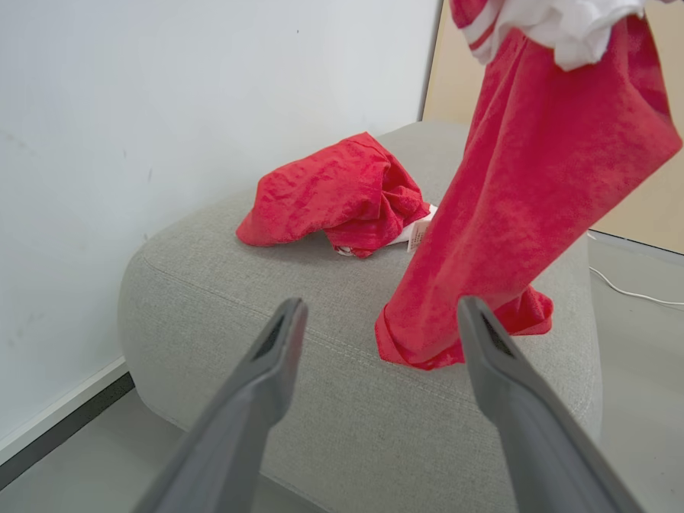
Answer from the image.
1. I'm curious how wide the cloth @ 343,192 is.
about 10.8 centimetres
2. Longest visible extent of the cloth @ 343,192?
about 19.4 centimetres
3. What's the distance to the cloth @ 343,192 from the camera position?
about 37.3 centimetres
